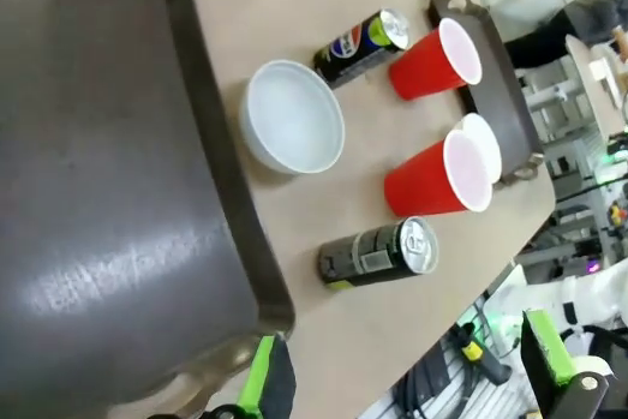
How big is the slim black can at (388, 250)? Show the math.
Physical size ≈ 12.3 cm
Endpoints: (318, 265), (436, 241)
Size in the image = √((436 − 318)² + (265 − 241)²) = 120 px
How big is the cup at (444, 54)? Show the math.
Physical size ≈ 12.6 cm
Endpoints: (391, 67), (475, 48)
Size in the image = √((475 − 391)² + (67 − 48)²) = 86 px
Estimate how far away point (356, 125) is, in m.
0.549
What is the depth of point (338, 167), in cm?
50.8
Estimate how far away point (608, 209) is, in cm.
216.8
